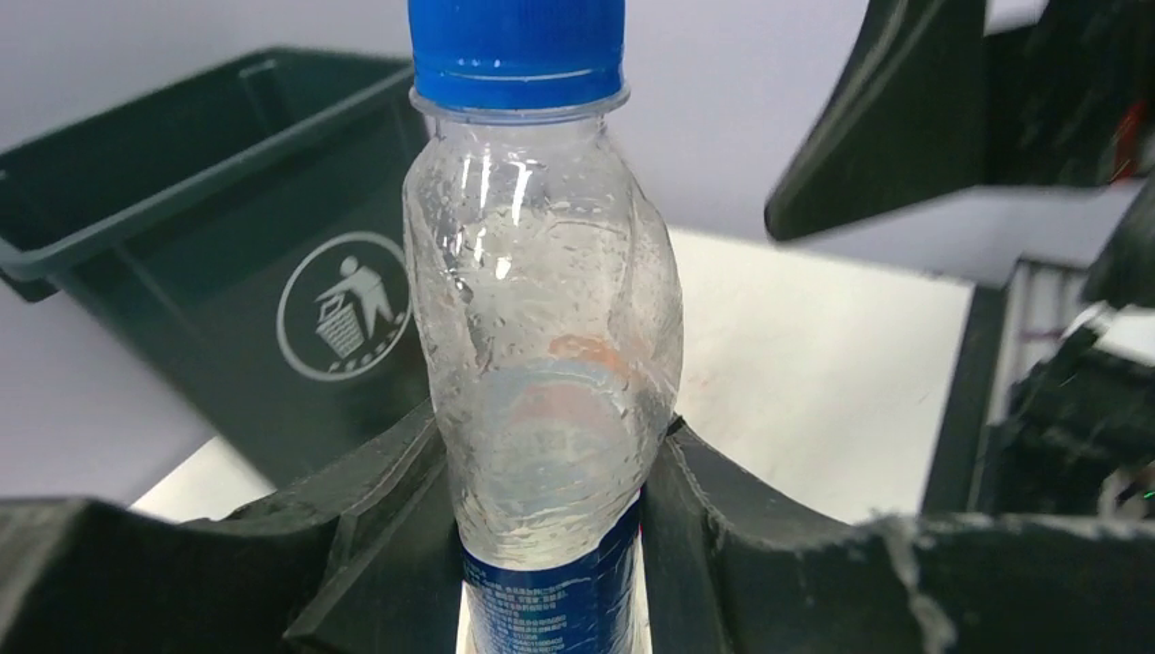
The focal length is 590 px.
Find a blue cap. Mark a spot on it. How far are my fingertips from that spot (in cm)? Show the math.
Where the fingertips would meet: at (553, 401), depth ~ 14.9 cm
Blue cap: at (519, 55), depth ~ 7.0 cm
Ahead = object depth - fingertip depth = 7.0 - 14.9 = -7.9 cm
Right of the fingertips ~ -0.1 cm
Down from the fingertips ~ -5.0 cm
Distance = sqrt(ahead**2 + right**2 + down**2) = sqrt((-7.9)**2 + (-0.1)**2 + (-5.0)**2) = 9.3 cm
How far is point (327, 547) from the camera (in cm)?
6.2
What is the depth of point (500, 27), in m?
0.07
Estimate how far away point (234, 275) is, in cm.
40.8
